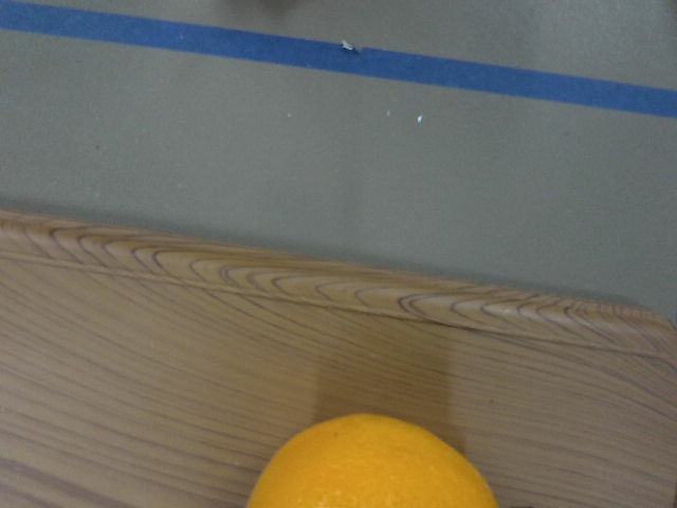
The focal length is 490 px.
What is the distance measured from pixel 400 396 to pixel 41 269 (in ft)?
0.407

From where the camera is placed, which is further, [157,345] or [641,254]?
[641,254]

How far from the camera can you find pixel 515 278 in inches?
7.05

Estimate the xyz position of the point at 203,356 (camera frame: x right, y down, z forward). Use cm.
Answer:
(-4.4, 3.3, 16.0)

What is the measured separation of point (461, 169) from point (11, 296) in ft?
0.518

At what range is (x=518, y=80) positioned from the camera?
17.7 cm

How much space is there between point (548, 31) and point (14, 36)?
190 mm

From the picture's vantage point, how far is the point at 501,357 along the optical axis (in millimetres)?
164

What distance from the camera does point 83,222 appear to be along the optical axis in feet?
0.547

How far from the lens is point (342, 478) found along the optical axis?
0.118 meters

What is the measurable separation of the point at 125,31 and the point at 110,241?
7.5 cm

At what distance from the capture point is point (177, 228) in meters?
0.174

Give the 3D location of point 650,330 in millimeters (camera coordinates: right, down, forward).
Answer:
(107, 26, 168)

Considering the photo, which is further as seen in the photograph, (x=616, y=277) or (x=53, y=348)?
(x=616, y=277)

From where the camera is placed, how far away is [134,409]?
160 mm

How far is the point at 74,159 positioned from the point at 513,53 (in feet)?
0.528

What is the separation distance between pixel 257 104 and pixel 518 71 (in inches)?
3.72

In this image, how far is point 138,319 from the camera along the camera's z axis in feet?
0.524

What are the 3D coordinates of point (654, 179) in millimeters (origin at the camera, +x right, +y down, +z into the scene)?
(116, -28, 180)

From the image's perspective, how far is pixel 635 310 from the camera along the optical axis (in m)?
0.174
